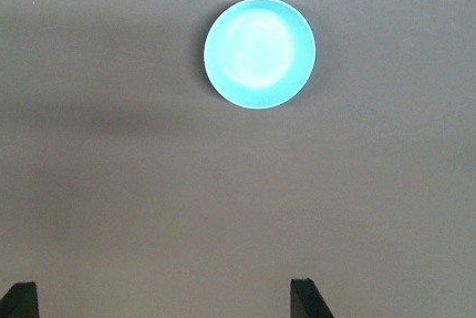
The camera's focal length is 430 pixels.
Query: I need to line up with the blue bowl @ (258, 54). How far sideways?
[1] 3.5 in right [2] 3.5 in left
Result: 1
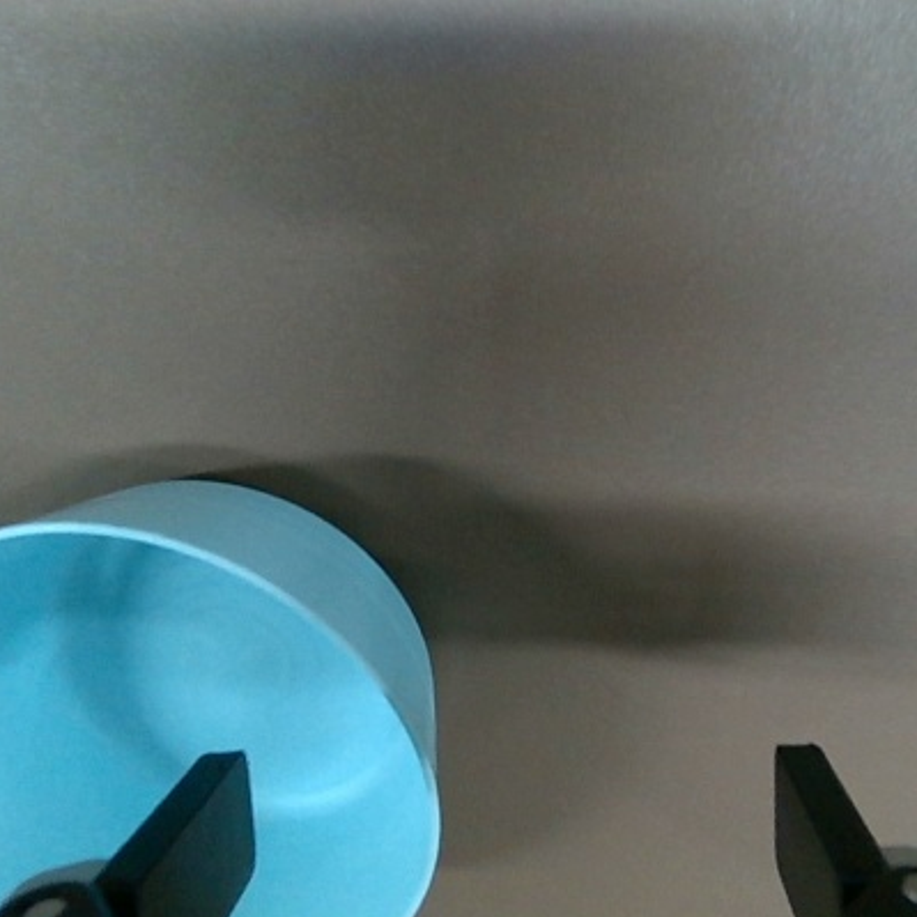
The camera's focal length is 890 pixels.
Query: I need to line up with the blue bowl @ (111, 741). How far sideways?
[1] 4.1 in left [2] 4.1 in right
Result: 1
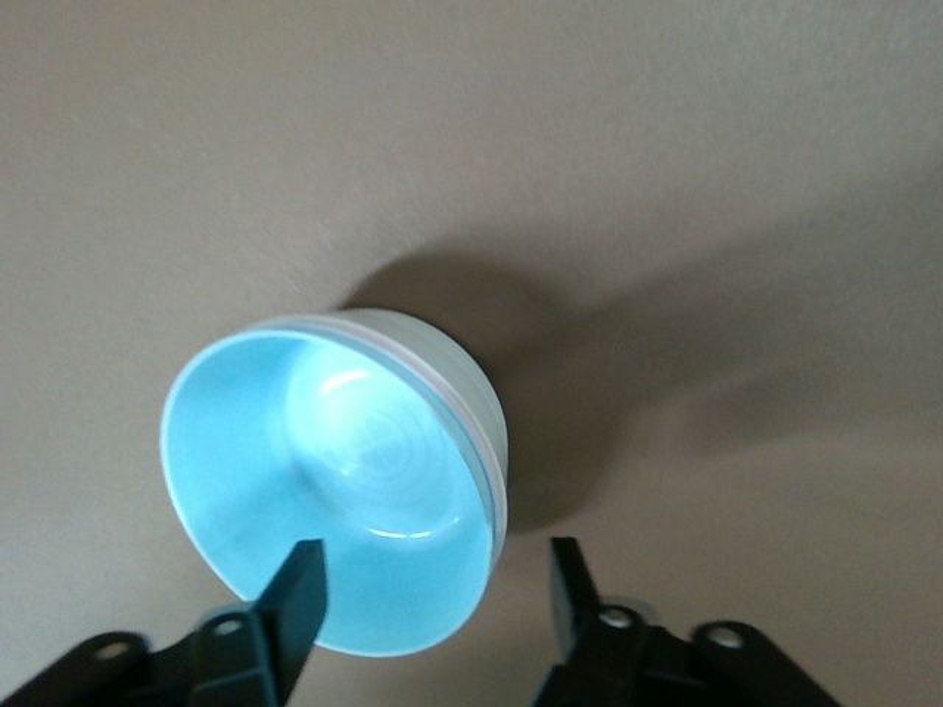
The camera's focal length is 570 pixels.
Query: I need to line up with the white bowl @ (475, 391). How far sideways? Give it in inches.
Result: 0.4 in right
